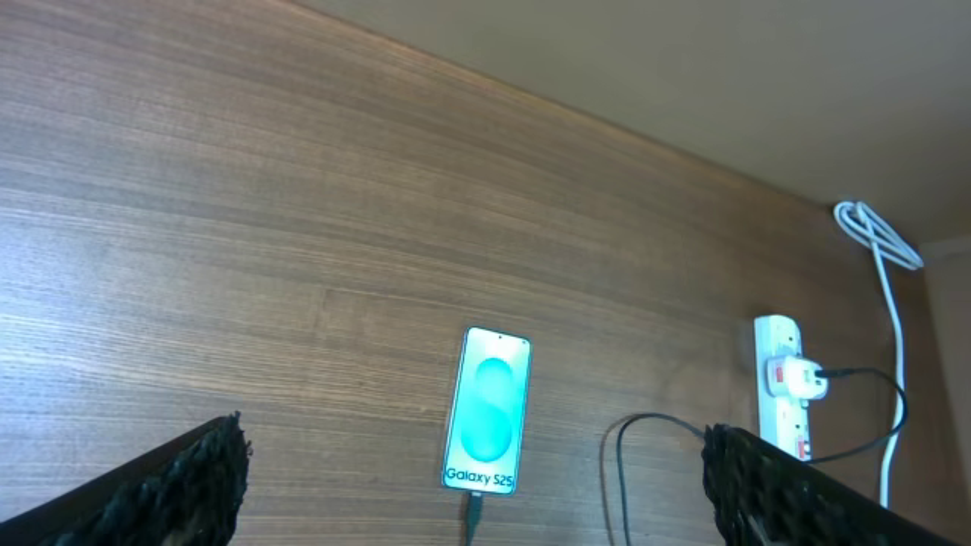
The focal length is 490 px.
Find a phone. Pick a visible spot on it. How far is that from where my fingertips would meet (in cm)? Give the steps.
Where the fingertips would meet: pixel (481, 448), depth: about 9.5 cm
Phone: pixel (483, 445), depth: about 44.9 cm
Forward = object depth - fingertip depth = 44.9 - 9.5 = 35.4 cm
Right of the fingertips: about -0.2 cm
Down from the fingertips: about 12.3 cm
Total distance = sqrt(forward^2 + right^2 + down^2) = sqrt(35.4^2 + (-0.2)^2 + 12.3^2) = 37.5 cm
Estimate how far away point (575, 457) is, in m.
0.490
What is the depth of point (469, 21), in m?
0.502
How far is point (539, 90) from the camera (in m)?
0.588
